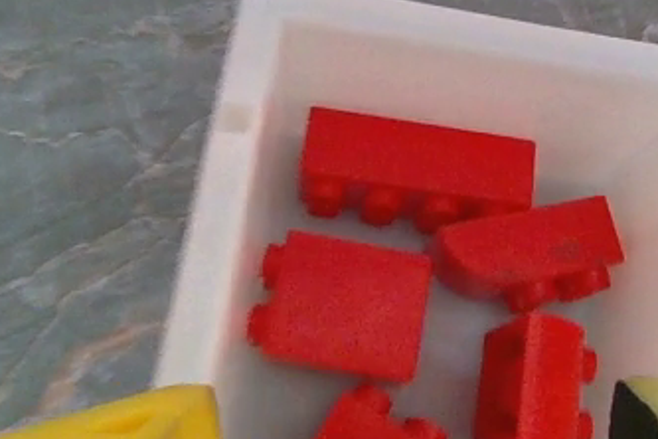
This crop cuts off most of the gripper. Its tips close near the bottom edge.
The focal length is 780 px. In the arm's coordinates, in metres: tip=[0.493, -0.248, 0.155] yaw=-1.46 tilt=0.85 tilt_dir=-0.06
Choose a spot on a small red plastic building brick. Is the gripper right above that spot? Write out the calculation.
Small red plastic building brick: at (380, 167)
Spot straight below the gripper: (333, 435)
Offset right in the image ≈ 0.010 m
Offset up in the image ≈ 0.066 m
Image right, in the arm's axes = (cos(yaw), sin(yaw)) = (cos(-1.46), sin(-1.46)) = (0.111, -0.994)
Image up, in the arm's axes = (-sin(yaw), cos(yaw)) = (0.994, 0.111)
Move = offset right × image right + offset up × image up = 0.010 × (0.111, -0.994) + 0.066 × (0.994, 0.111) = (0.067, -0.003) m
New position = tip + move = (0.493, -0.248) + (0.067, -0.003) = (0.560, -0.251) m
Length of the move = √(0.067² + (-0.003)²) = 0.067 m
Lined up (within 0.02 m)? 0.067 ≥ 0.02, so no
